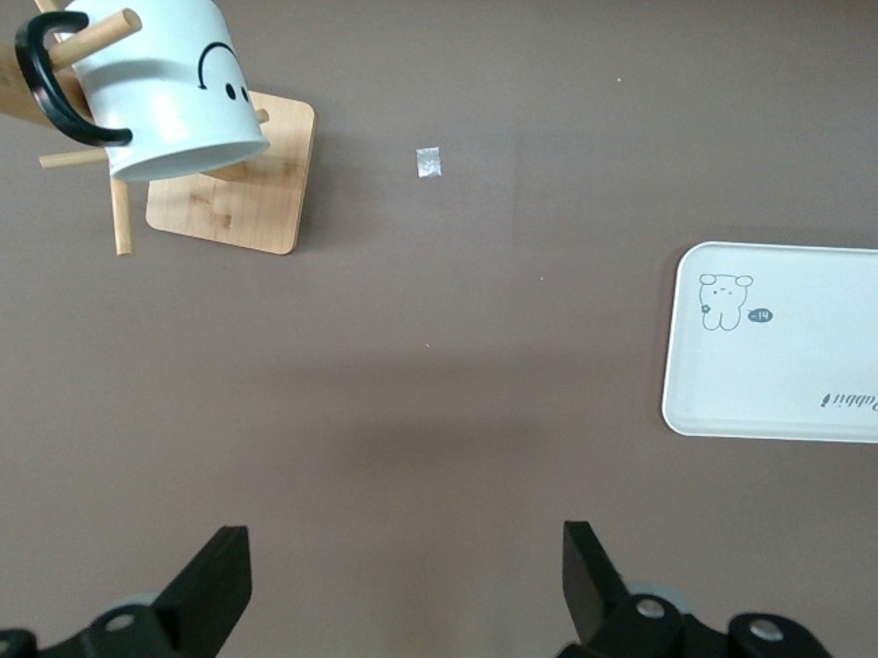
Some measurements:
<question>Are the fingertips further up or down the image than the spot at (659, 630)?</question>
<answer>In the image, the fingertips appear further up.</answer>
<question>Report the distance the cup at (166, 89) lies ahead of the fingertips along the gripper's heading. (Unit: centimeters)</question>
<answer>Approx. 14cm.</answer>
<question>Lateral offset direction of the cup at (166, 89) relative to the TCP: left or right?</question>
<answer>The answer is left.</answer>
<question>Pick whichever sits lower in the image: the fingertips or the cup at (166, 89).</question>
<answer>In the image, the fingertips appear lower than the cup at (166, 89).</answer>
